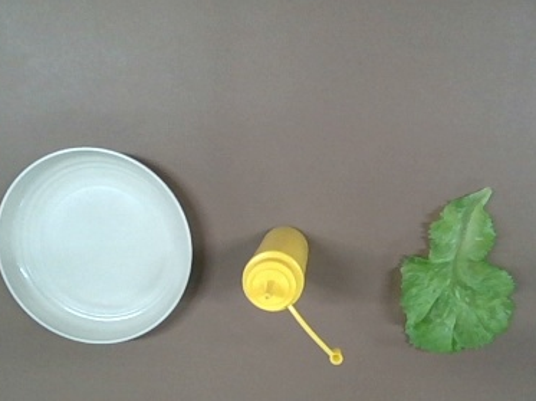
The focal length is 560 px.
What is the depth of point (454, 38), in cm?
52.4
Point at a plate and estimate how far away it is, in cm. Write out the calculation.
Location: (91, 236)
Edges: (93, 148), (93, 342)
Apparent size = 342 - 148 = 194 px
Real size ~ 19.6 cm
Depth = focal length * real size / apparent size = 560 * 19.6 / 194 = 56.6 cm
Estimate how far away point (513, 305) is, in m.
0.553
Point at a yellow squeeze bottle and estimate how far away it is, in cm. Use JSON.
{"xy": [276, 270], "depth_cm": 41.6}
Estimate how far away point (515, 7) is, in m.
0.517
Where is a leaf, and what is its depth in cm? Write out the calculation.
Location: (459, 306)
Edges: (438, 219), (469, 346)
Apparent size = sqrt((469 - 438)**2 + (346 - 219)**2) = 131 px
Real size ~ 13.3 cm
Depth = focal length * real size / apparent size = 560 * 13.3 / 131 = 56.9 cm
